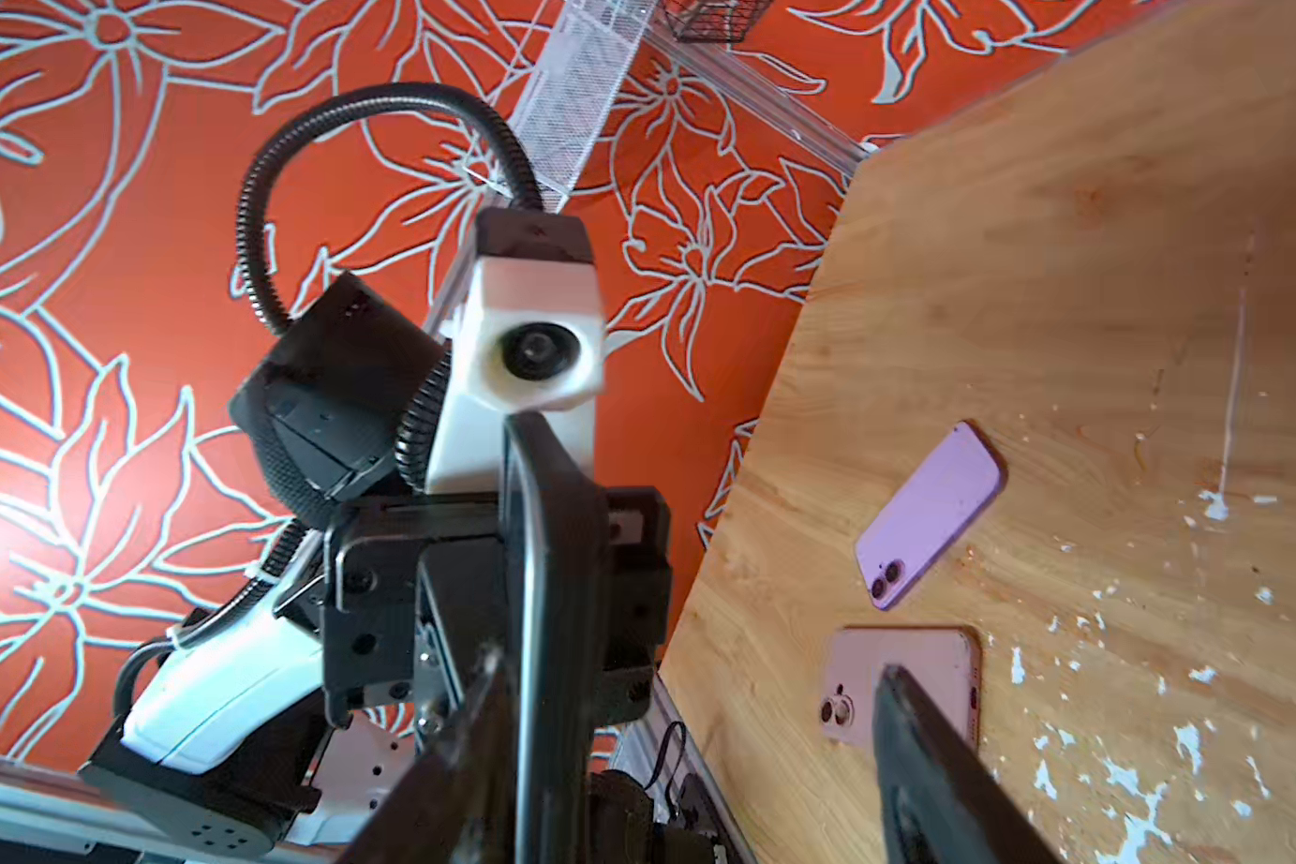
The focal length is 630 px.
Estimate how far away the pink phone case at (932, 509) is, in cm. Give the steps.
Actual size ≈ 14.6 cm
Edges: (865, 586), (987, 447)
Size in the image = √((987 − 865)² + (586 − 447)²) = 185 px
Depth = focal length × actual size / size in the image = 630 × 14.6 / 185 = 49.7 cm
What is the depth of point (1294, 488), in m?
0.30
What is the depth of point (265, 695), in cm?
32.1
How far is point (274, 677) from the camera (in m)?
0.31
